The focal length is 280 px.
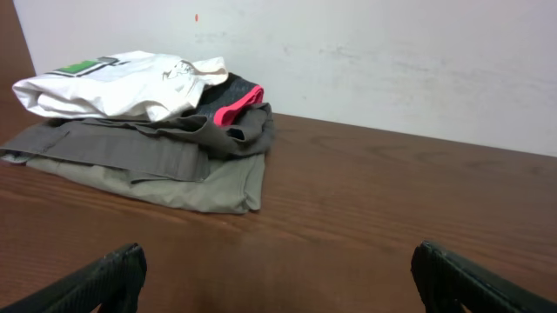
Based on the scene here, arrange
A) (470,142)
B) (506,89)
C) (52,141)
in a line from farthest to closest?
1. (470,142)
2. (506,89)
3. (52,141)

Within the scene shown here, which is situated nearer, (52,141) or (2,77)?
(52,141)

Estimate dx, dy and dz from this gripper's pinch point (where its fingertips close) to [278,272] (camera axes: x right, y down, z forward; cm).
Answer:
(-0.2, 8.2, 18.7)

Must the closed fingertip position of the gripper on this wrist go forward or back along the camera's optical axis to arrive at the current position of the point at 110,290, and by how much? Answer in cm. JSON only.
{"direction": "back", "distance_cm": 2.0}

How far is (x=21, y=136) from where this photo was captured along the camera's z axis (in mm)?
343

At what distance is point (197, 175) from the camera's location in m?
0.342

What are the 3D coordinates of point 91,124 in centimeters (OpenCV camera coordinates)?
(-23.4, -4.0, 34.7)

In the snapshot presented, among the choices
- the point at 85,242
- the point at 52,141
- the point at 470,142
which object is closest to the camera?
the point at 85,242

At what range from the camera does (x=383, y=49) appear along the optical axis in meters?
0.544

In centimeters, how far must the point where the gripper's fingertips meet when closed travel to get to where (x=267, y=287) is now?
19.4

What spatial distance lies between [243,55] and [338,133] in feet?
0.813

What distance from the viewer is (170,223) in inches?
12.39

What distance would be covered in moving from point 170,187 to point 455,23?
1.842 feet

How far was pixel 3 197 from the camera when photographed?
12.23 inches

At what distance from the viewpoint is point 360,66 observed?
56.4 cm

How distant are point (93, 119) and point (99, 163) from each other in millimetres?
70

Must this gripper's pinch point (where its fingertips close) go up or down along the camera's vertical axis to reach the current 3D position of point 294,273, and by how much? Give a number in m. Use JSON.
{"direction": "down", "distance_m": 0.083}

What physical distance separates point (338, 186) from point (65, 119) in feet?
1.277

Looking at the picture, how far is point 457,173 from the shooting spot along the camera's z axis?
0.500 metres

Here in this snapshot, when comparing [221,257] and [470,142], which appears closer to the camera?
[221,257]

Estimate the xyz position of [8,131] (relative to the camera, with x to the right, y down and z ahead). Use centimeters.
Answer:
(-40.5, -3.8, 41.6)

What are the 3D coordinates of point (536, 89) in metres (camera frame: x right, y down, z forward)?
(0.518, -0.138, 0.566)

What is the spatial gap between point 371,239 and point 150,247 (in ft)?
0.802

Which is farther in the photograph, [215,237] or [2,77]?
[2,77]

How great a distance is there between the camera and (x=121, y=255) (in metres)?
0.080

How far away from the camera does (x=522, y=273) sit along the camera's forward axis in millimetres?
324

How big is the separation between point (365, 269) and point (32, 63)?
75.5 centimetres
